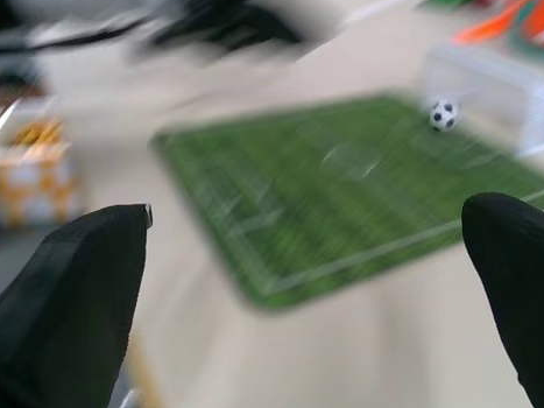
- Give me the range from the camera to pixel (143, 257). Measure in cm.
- About 10.0 cm from the camera.
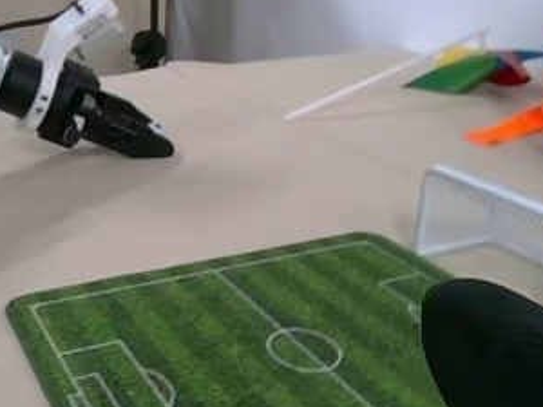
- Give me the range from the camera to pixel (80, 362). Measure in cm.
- About 30.0 cm from the camera.
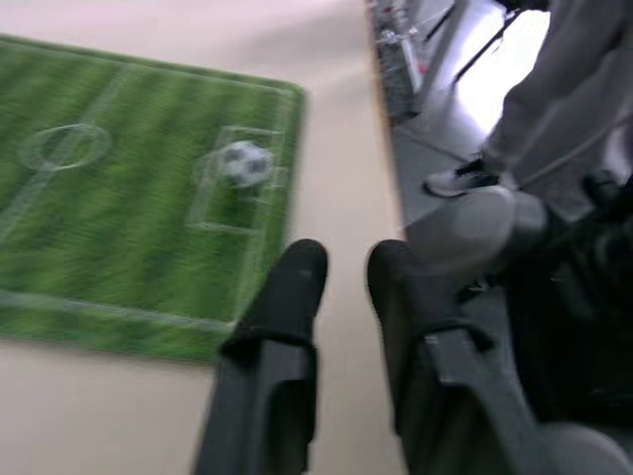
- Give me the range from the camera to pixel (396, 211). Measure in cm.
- About 20.1 cm from the camera.
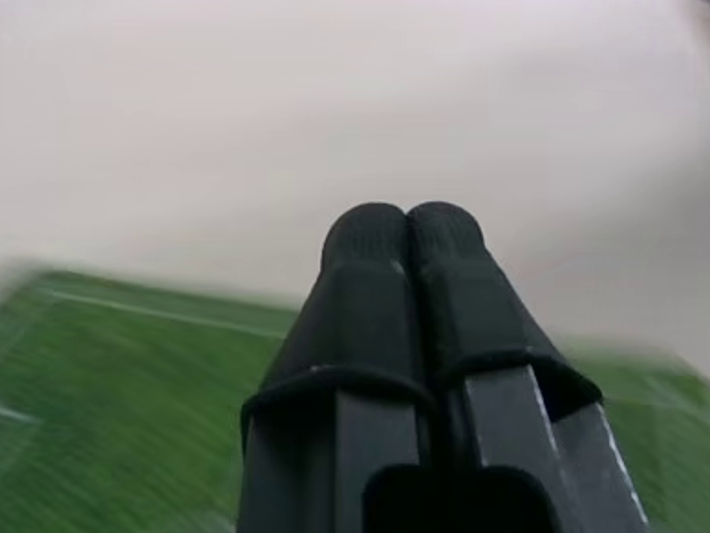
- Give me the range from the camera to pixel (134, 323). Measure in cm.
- About 24.2 cm from the camera.
